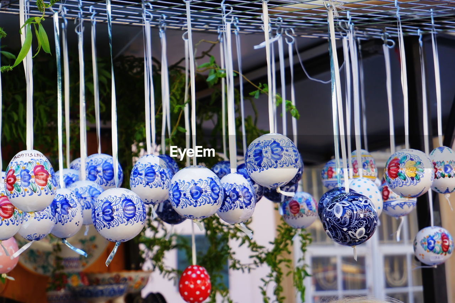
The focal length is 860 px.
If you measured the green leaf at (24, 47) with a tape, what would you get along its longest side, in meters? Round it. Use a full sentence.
Based on the photo, the length of the green leaf at (24, 47) is estimated at 0.05 metres.
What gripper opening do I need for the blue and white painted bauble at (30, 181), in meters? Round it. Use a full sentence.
Measured across, the blue and white painted bauble at (30, 181) comes to 0.06 metres.
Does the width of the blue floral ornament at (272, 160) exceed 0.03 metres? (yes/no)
Yes.
